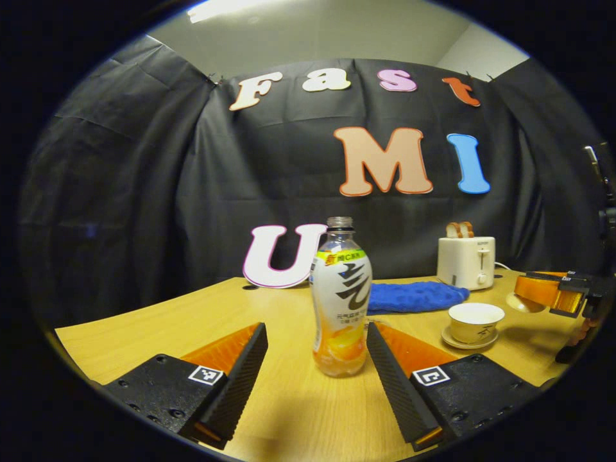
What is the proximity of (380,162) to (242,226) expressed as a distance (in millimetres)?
662

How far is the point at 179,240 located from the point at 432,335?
1006 mm

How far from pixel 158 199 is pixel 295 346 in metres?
0.832

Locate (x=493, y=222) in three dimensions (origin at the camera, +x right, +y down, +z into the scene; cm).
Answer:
(76.7, -4.8, 59.5)

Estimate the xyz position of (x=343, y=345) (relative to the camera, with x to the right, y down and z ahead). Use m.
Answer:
(0.034, 0.130, 0.174)

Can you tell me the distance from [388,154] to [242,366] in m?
0.830

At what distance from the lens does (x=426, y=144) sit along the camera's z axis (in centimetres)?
67.4

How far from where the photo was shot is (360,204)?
766 millimetres

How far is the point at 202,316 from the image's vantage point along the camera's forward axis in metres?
0.404

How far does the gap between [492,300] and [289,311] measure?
52.0 cm

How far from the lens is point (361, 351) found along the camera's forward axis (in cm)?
18.0

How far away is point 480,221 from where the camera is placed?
24.42 inches

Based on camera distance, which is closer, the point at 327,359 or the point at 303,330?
the point at 327,359

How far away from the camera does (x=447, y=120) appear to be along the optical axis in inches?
25.03

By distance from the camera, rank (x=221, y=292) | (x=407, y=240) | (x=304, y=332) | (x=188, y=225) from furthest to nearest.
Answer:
(x=188, y=225) > (x=407, y=240) > (x=221, y=292) > (x=304, y=332)

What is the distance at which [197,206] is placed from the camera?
865 mm

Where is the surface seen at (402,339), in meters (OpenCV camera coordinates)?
(0.058, 0.078, 0.102)

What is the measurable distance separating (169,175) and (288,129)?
59.4 cm

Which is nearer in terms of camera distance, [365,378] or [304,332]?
[365,378]

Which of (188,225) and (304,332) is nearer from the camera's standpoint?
(304,332)

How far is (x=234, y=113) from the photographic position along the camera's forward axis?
906mm

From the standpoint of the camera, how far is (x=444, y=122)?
64.1 cm

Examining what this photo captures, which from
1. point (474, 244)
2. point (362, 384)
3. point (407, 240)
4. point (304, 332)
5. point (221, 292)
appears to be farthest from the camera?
point (407, 240)
